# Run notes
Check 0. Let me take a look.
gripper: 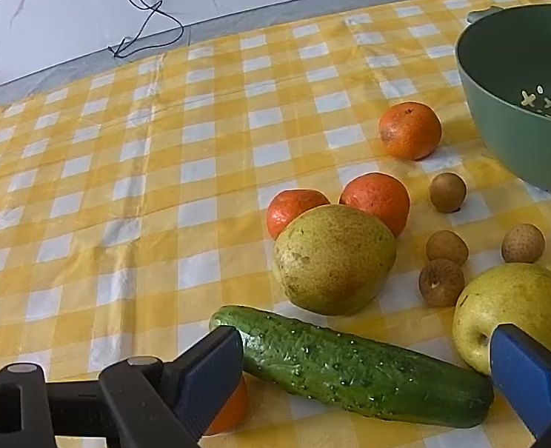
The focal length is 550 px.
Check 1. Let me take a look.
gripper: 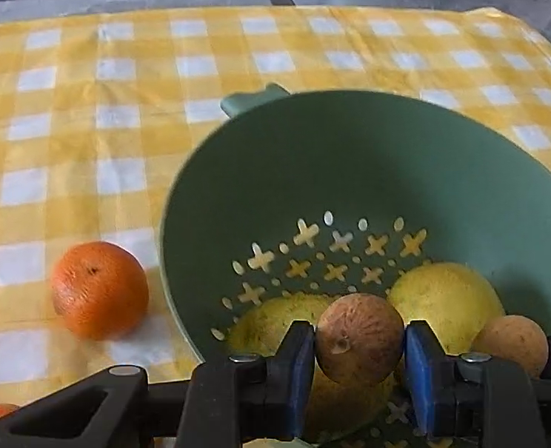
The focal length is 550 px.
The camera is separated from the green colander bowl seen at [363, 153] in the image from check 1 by 0.29 m.
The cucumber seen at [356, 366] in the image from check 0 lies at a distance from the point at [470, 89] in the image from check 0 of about 0.19 m.
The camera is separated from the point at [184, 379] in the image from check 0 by 0.11 m.
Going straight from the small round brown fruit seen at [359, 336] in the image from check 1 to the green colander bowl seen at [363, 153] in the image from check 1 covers 0.17 m.
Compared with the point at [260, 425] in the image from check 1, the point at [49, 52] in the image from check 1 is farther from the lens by 0.30 m.
